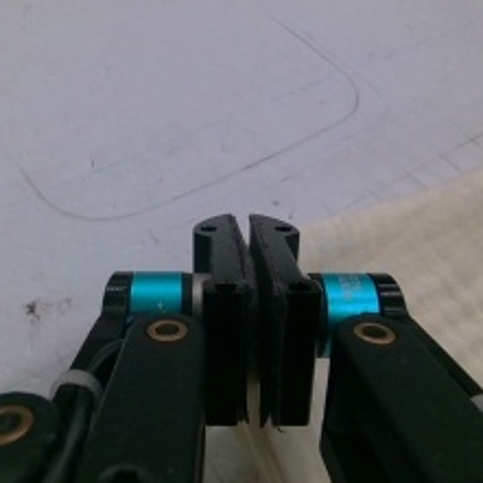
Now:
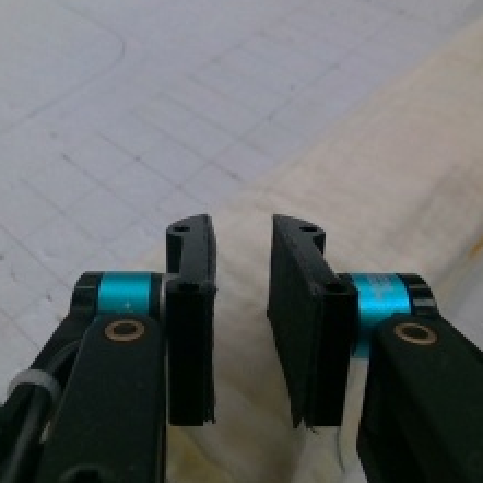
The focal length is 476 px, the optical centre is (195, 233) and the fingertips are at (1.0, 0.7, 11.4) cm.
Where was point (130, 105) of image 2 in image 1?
[369, 181]
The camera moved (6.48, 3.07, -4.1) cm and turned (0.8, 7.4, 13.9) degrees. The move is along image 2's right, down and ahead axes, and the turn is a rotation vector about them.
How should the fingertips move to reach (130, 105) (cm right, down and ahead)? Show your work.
Match in image 1: (369, 181)
Lens distortion: small
Corrected for the turn = (369, 181) rotated by (-0.8, -7.4, -13.9) degrees = (287, 158)
Parallax in x = 287 - 130 = 157 px
Pixels from centre = 287 - 195 = 92 px
Depth = (focal length * move right - pixels from centre * move ahead) / parallax = (476 * 6.48 - 92 * (-4.1)) / 157 = (3084.48 - (-377.2)) / 157 = 3461.68 / 157 = 22.0 cm
Right of the camera = (x - centre x) * depth / focal length = (130 - 195) * 22.0 / 476 = -3.0 cm
Down from the camera = (y - centre y) * depth / focal length = (105 - 233) * 22.0 / 476 = -5.9 cm
From the fingertips = (right, down, depth) - fingertips = (-3.0, -5.9, 22.0) - (1.0, 0.7, 11.4) = (-4.0, -6.6, 10.6) cm
If I closed now, would that point be between the fingertips? no
